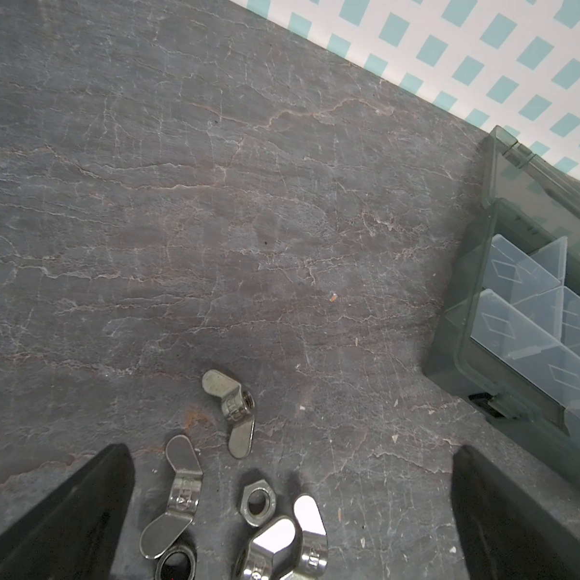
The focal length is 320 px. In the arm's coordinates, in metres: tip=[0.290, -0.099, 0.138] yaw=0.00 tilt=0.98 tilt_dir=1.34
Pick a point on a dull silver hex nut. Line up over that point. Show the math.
Dull silver hex nut: pixel (257, 492)
Spot straight below the gripper: (218, 463)
Offset right in the image ≈ 0.026 m
Offset up in the image ≈ -0.016 m
Image right, in the arm's axes = (cos(yaw), sin(yaw)) = (cos(0.00), sin(0.00)) = (1.000, 0.000)
Image up, in the arm's axes = (-sin(yaw), cos(yaw)) = (0.000, 1.000)
Move = offset right · image right + offset up · image up = 0.026 · (1.000, 0.000) + (-0.016) · (0.000, 1.000) = (0.026, -0.016) m
Goal = tip + move = (0.290, -0.099) + (0.026, -0.016) = (0.316, -0.115) m
Distance to move = √(0.026² + (-0.016)²) = 0.031 m
Lined up to begin with (within 0.02 m)? 0.031 ≥ 0.02, so no
